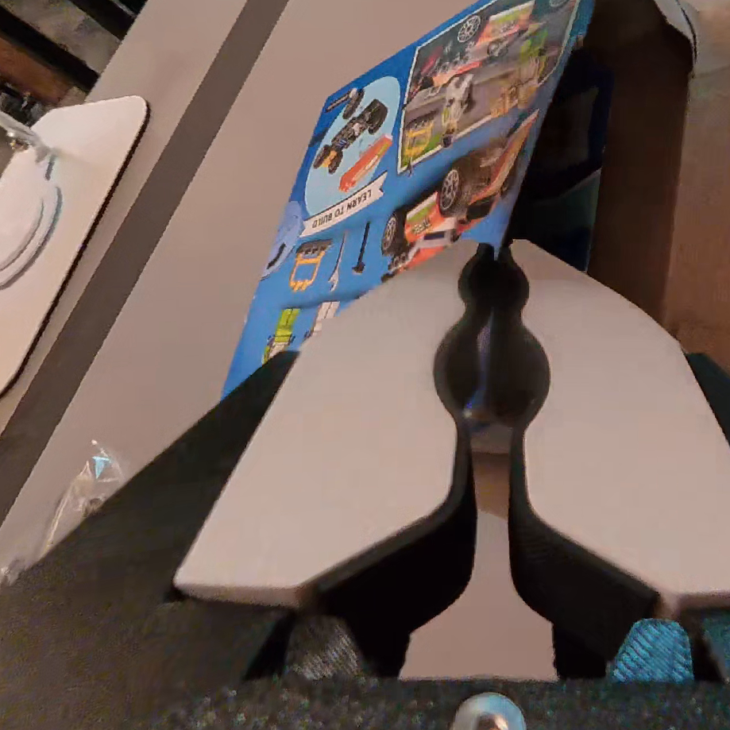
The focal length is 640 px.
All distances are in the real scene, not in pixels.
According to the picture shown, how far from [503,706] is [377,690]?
10 mm

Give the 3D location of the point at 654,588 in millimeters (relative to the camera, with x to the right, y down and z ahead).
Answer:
(29, 22, 62)

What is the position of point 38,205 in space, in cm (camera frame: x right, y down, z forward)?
(-21.6, -11.6, 49.0)

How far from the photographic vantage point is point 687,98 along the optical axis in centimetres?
17.2

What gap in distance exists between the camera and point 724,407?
7.9 cm

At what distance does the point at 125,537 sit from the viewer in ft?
0.251

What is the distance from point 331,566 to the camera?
0.070 meters

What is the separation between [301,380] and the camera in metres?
0.093

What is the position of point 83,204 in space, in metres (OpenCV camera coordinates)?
(-0.179, -0.112, 0.466)

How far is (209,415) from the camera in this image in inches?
3.57

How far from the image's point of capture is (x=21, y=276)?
480mm

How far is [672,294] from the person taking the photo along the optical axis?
164 millimetres

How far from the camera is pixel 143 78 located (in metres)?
0.493
